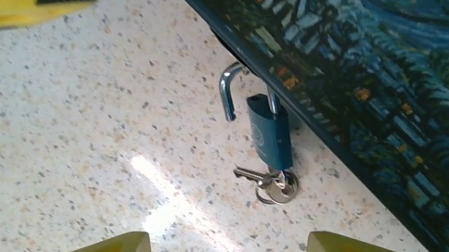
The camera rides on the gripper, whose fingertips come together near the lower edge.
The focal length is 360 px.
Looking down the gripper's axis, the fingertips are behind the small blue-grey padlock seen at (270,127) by 2.4 in.
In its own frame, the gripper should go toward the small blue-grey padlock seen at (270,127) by 0.7 in to the right and 0.1 in up.
